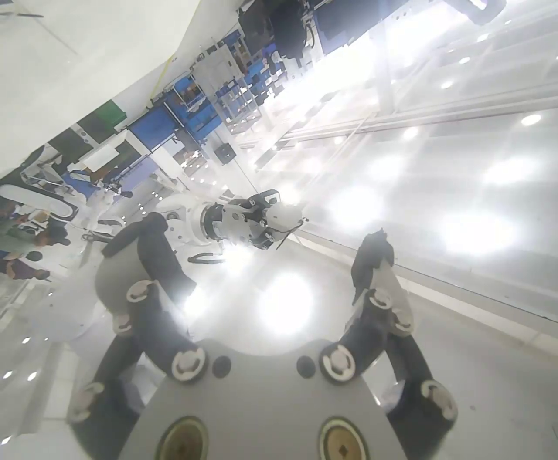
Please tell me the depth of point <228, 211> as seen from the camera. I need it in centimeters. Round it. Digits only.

31

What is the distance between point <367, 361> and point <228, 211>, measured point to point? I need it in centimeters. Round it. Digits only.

27

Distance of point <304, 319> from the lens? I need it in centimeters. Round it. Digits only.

285

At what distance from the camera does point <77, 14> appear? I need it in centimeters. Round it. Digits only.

23

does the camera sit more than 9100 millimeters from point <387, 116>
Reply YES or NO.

NO

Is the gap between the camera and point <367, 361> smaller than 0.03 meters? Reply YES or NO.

NO

